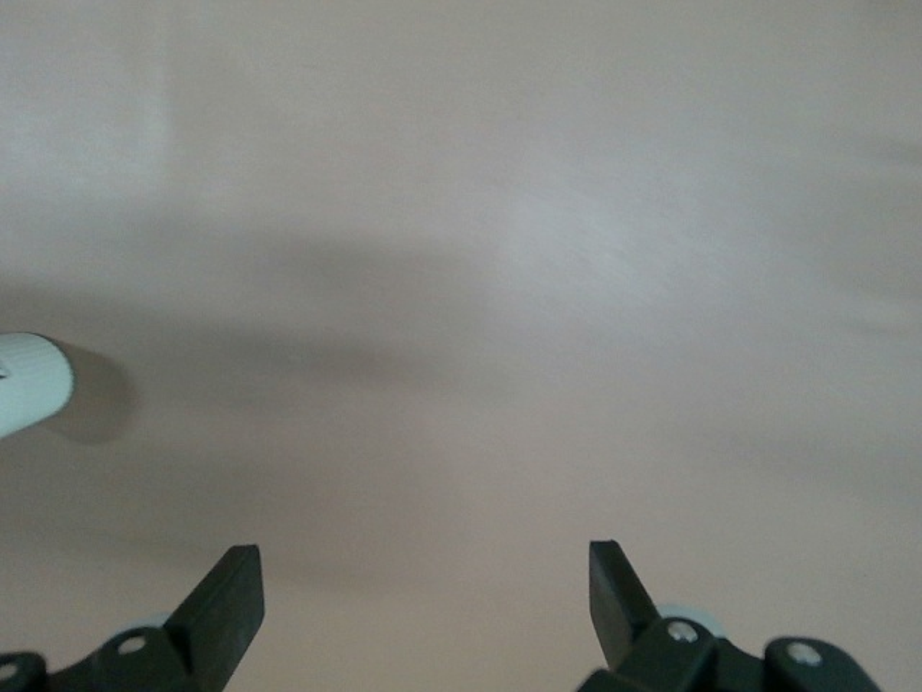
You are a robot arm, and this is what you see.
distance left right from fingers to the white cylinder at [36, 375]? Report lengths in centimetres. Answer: About 32.1 centimetres to the left, I think.
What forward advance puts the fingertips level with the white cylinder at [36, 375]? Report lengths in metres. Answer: Still 0.273 metres.
